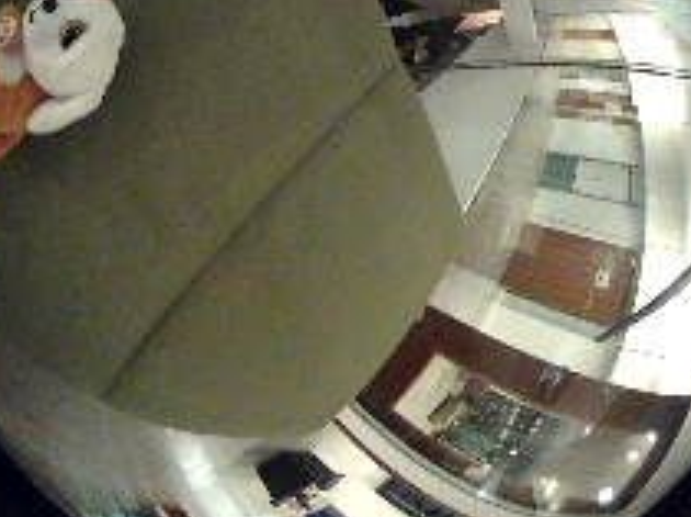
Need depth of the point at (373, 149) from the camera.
Roughly 331 millimetres from the viewpoint.
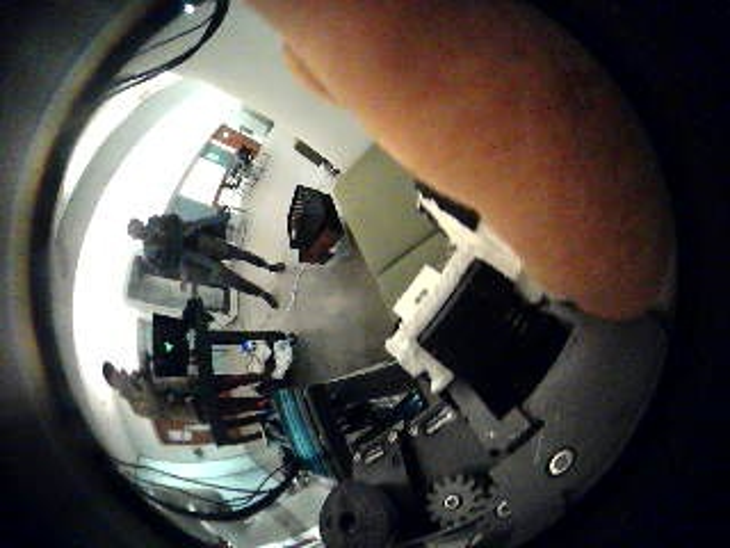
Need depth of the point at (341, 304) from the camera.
Roughly 1289 millimetres from the viewpoint.
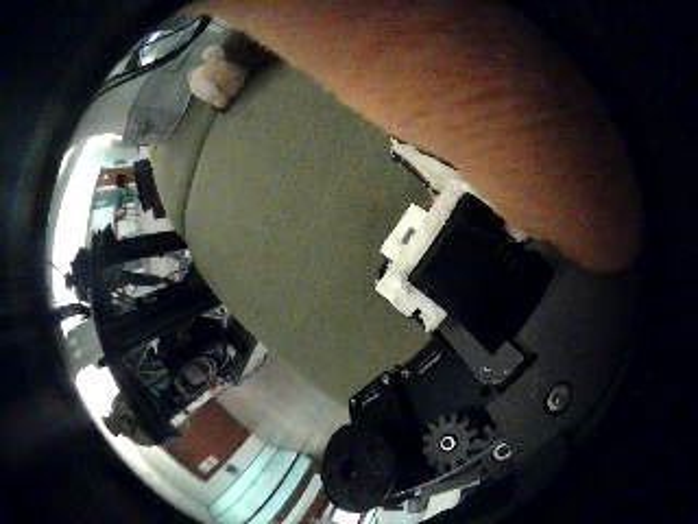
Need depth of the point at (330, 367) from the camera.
Roughly 177 millimetres from the viewpoint.
